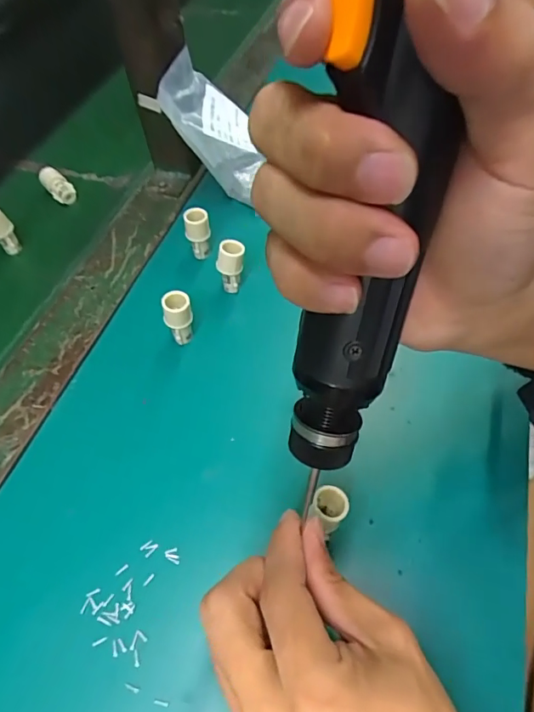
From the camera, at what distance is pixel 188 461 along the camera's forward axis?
12.12 inches

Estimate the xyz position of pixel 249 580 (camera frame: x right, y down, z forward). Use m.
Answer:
(-0.007, 0.088, 0.191)

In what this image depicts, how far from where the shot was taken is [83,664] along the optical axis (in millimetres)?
248

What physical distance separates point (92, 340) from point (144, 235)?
0.381 ft

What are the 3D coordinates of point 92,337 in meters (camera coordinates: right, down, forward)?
(-0.131, -0.014, 0.364)

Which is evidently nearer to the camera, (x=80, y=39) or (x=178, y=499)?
(x=178, y=499)

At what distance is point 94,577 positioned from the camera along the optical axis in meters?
0.270

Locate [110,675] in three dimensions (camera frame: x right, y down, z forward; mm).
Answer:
(-78, 161, 244)

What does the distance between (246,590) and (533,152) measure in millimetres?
172

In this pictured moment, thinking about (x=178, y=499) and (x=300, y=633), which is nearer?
(x=300, y=633)

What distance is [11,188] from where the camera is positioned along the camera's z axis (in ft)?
1.617

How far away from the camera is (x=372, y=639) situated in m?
0.181

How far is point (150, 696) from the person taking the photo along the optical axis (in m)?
0.238

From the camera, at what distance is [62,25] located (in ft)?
1.587

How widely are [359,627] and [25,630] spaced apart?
0.595ft

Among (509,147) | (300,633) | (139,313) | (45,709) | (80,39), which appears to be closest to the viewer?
(509,147)

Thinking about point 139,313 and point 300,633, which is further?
point 139,313

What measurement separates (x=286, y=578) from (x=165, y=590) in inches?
4.29

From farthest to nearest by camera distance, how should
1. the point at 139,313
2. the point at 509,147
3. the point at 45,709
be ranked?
the point at 139,313 → the point at 45,709 → the point at 509,147

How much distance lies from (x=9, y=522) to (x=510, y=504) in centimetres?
29.5

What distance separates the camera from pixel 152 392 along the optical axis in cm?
34.4

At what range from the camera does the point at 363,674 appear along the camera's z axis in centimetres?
16.3
